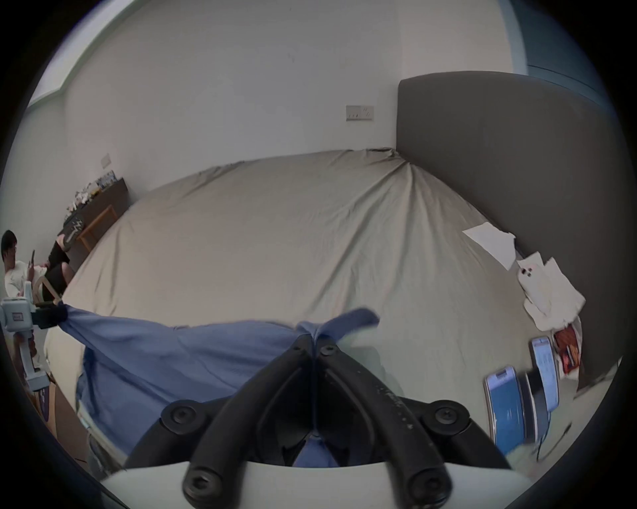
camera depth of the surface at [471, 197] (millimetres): 507
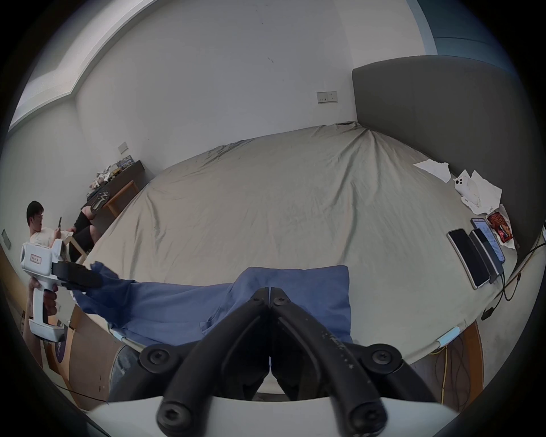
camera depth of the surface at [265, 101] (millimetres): 1108
